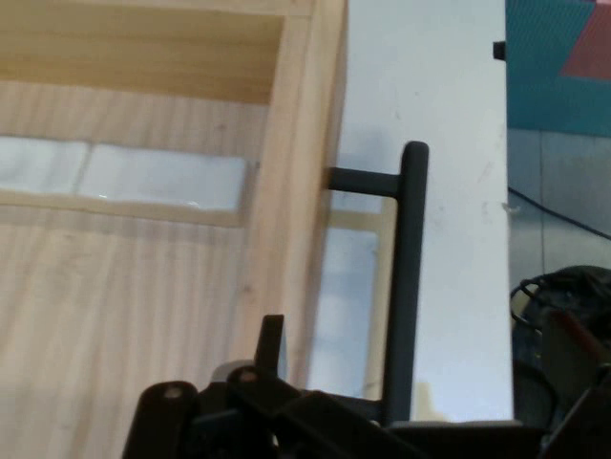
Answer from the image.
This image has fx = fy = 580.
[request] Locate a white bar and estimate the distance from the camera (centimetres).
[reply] (x=143, y=177), 36.8cm
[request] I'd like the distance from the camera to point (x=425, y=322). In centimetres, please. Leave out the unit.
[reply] 36.8
